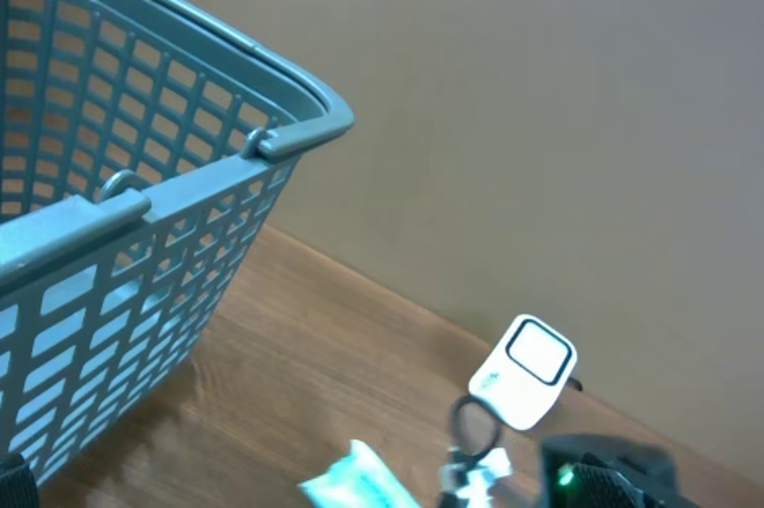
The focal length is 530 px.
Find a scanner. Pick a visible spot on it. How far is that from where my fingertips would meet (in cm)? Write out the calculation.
Where the fingertips would meet: at (303, 481), depth ≈ 9.5 cm
Scanner: at (528, 373), depth ≈ 61.9 cm
Ahead = object depth − fingertip depth = 61.9 − 9.5 = 52.4 cm
Right of the fingertips ≈ 25.9 cm
Down from the fingertips ≈ 5.9 cm
Total distance = √(ahead² + right² + down²) = √(52.4² + 25.9² + 5.9²) = 58.7 cm
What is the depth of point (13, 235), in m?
0.132
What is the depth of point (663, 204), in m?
0.616
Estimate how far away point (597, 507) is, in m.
0.085
